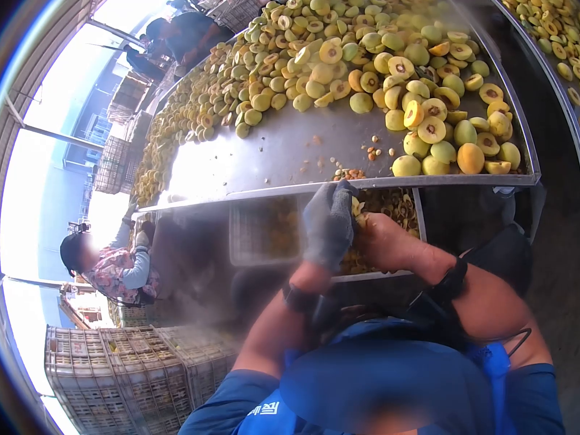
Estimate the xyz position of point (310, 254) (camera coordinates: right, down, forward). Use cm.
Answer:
(3.0, 5.4, 31.7)

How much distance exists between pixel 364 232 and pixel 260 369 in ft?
0.85

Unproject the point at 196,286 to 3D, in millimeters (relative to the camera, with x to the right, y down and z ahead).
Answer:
(-729, 513, 1549)

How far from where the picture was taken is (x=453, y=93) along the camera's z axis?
337 millimetres

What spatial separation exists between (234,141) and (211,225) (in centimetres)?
64.6

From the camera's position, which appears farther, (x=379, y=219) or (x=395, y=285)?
(x=395, y=285)

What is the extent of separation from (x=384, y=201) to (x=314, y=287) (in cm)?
48.5

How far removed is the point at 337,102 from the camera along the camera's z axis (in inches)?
22.08

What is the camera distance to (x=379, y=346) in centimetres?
26.9

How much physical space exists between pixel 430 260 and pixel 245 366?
32.1cm

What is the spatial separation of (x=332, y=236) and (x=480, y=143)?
367mm

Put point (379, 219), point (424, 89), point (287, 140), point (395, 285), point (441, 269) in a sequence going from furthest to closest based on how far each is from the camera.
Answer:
point (287, 140)
point (395, 285)
point (424, 89)
point (379, 219)
point (441, 269)

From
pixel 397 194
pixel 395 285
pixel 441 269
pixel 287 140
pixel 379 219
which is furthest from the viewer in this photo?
pixel 397 194

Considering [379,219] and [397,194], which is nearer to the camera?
[379,219]

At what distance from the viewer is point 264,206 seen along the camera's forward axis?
105.8 centimetres

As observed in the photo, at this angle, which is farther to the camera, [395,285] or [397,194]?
[397,194]

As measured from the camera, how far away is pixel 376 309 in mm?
440

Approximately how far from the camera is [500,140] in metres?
0.29

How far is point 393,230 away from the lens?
0.30 meters

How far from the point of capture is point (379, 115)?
48.8 centimetres

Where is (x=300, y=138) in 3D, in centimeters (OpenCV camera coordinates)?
(2.6, -22.3, 59.9)

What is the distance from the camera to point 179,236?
1.47 m

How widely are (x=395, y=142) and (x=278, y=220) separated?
733 mm
